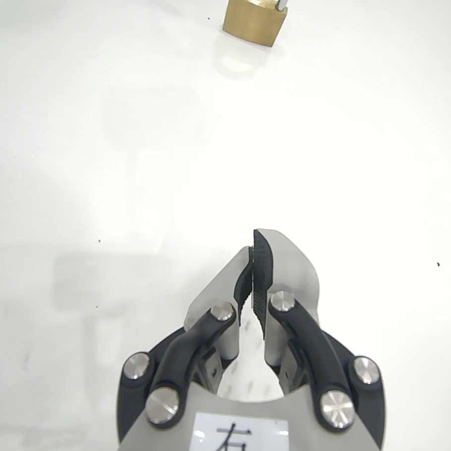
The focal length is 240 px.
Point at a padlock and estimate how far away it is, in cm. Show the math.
Position in the image: (253, 22)
Opposite edges: (226, 8), (283, 22)
Size in the image = √((283 - 226)² + (22 - 8)²) = 59 px
Real size ≈ 4.5 cm
Distance from the camera = focal length × real size / size in the image = 240 × 4.5 / 59 = 18.3 cm
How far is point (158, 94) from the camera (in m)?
0.168
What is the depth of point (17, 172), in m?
0.139
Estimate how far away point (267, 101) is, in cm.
19.3
